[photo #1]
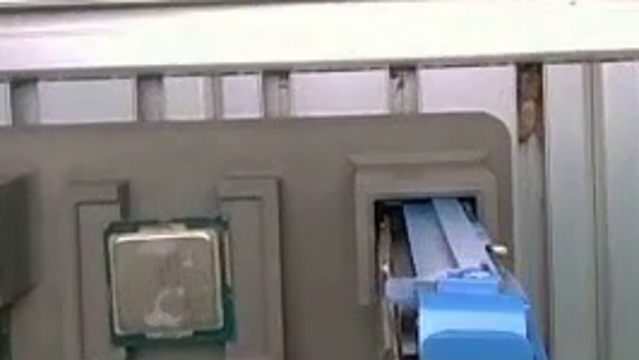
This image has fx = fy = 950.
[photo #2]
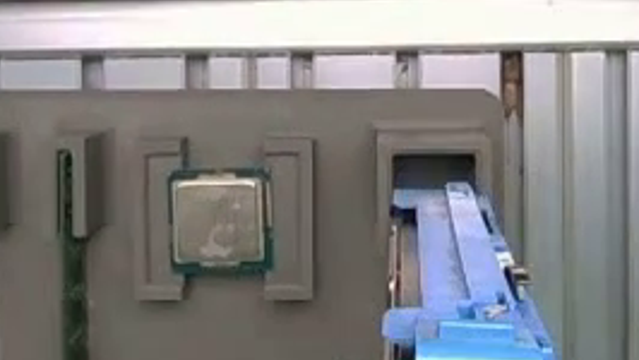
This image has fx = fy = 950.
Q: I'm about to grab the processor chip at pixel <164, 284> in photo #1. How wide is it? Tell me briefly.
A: My estimate is 3.6 cm.
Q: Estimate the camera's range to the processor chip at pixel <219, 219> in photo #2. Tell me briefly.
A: 34.2 cm, roughly.
